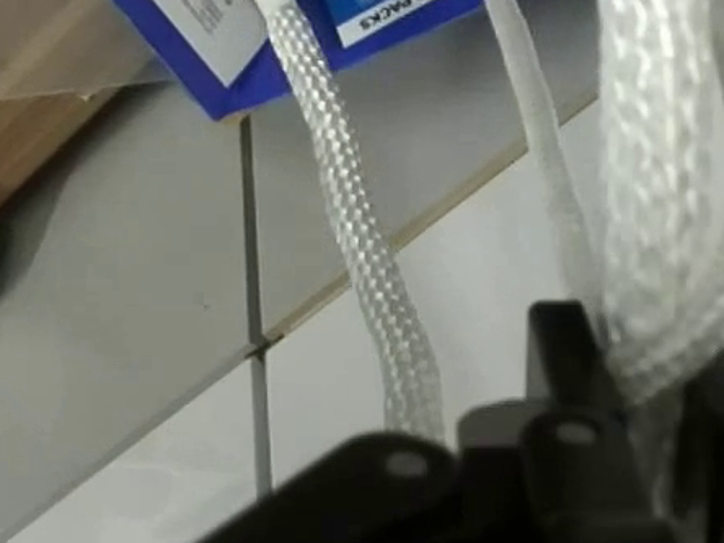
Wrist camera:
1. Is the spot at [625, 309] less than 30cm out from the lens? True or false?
True.
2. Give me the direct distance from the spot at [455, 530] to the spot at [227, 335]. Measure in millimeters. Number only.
398
